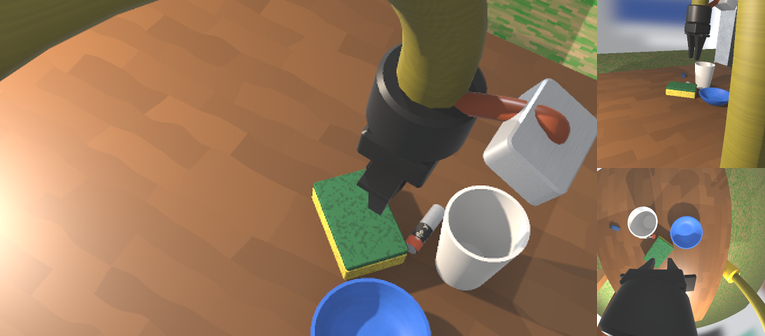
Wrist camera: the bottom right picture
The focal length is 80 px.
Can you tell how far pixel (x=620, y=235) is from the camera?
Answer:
8.5 inches.
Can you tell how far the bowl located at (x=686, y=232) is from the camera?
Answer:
9.7 inches.
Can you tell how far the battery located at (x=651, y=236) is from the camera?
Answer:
8.9 inches.
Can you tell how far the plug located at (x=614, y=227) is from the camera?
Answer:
7.7 inches.
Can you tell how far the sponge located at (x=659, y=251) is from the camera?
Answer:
9.2 inches.
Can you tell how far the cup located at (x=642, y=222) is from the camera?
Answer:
8.3 inches.
